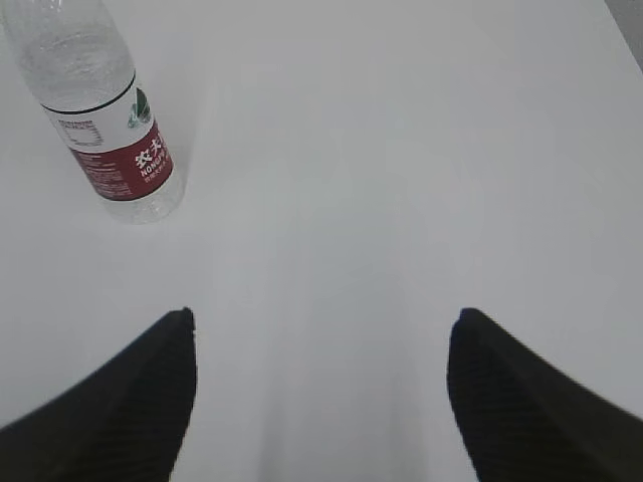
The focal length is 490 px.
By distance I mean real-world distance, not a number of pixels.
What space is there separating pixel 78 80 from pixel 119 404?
0.858 ft

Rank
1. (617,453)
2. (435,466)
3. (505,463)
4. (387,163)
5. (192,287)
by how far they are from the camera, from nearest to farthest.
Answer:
1. (617,453)
2. (505,463)
3. (435,466)
4. (192,287)
5. (387,163)

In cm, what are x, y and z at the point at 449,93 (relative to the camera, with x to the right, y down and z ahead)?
(12.3, -12.6, 48.2)

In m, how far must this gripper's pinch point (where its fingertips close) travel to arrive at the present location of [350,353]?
0.226

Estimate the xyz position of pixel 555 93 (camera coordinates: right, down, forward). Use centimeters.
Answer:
(22.3, -12.4, 47.9)

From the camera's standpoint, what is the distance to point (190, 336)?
0.114 meters

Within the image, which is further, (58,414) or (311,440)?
(311,440)

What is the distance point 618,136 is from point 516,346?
0.429 m

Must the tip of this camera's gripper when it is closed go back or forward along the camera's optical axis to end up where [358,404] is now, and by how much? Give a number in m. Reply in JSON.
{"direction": "forward", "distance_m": 0.198}

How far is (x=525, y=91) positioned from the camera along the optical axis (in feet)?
1.579

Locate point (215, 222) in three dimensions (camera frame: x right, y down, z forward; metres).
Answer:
(-0.088, 0.000, 0.400)

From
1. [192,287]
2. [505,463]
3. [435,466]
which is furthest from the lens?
[192,287]

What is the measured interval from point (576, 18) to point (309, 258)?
41.7 cm

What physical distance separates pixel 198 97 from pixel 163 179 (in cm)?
13.6

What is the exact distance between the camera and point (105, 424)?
0.073 m

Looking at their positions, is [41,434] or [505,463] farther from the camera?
[505,463]

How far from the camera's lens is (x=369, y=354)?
33.7 centimetres

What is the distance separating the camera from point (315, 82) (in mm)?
493

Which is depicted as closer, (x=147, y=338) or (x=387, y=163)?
(x=147, y=338)

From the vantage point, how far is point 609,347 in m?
0.338

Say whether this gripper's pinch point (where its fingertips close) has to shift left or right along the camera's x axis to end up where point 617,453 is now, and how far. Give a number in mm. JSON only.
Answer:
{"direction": "right", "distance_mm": 39}

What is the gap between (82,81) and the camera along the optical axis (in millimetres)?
289

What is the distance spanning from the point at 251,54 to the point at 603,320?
0.403 m

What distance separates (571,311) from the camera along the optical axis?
1.157ft

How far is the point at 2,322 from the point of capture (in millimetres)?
353

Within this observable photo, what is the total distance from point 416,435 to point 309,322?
0.100 m

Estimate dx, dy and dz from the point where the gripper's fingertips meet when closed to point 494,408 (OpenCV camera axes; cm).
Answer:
(3.3, 0.9, -2.8)
